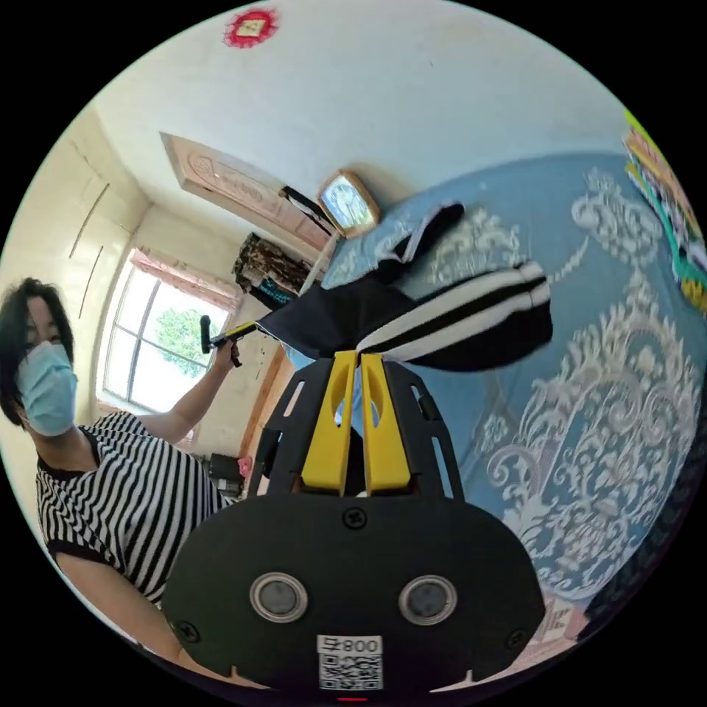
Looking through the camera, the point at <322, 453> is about 0.07 m away.
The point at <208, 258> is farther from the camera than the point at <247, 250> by 0.37 m.
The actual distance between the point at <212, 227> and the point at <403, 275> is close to 3.34 m.
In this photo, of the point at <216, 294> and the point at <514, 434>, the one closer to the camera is the point at <514, 434>.
